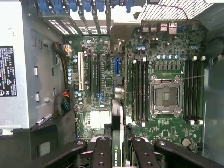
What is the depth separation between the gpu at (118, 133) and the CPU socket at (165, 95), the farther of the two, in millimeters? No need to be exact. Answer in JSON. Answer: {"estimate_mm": 198}
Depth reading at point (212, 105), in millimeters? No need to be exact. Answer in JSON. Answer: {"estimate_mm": 300}
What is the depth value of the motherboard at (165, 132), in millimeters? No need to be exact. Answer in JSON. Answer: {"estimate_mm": 334}
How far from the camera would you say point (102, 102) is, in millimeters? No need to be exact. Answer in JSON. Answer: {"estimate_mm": 323}
